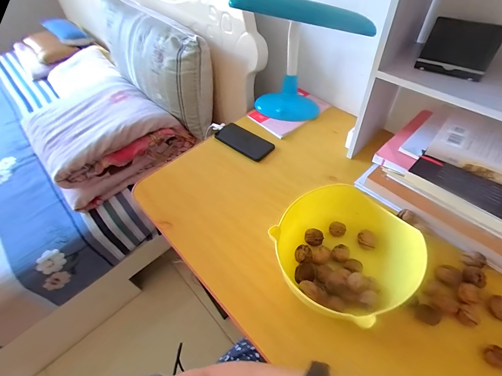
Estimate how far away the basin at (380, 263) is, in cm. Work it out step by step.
Edge pixels: (283, 212), (410, 298)
Real size ≈ 26.4 cm
Apparent size = √((410 - 283)² + (298 - 212)²) = 153 px
Focal length ≈ 270 px
Distance from the camera = focal length × real size / apparent size = 270 × 26.4 / 153 = 46.6 cm
